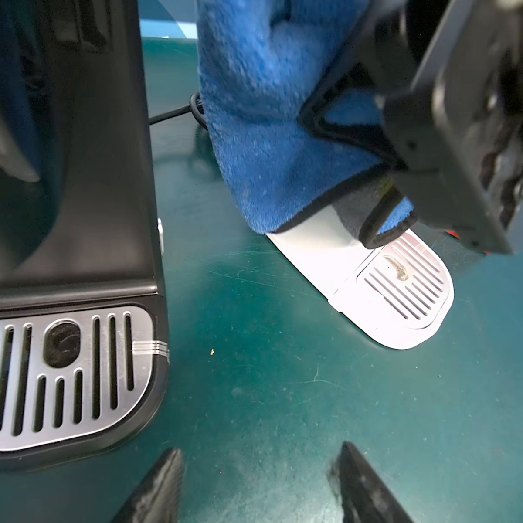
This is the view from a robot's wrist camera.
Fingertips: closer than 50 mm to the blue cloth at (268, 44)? No
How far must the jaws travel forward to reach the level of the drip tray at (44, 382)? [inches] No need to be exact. The drip tray at (44, 382) is 2 in ahead.
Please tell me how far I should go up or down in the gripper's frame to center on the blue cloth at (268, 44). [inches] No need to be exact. Move the gripper 4 in up.
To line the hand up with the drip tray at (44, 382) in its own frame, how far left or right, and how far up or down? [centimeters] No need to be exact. It's 12 cm to the left and 4 cm down in the gripper's frame.
